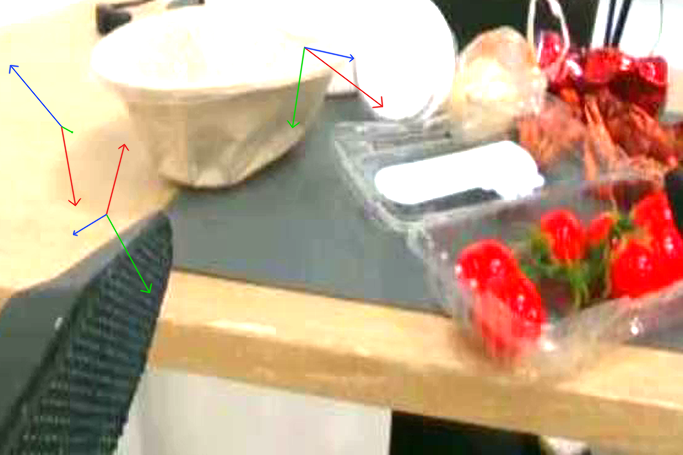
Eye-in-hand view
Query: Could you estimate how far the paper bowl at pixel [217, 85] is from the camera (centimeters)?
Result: 31.6 centimetres.
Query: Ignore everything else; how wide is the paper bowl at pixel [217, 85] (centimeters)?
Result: 11.8 centimetres.
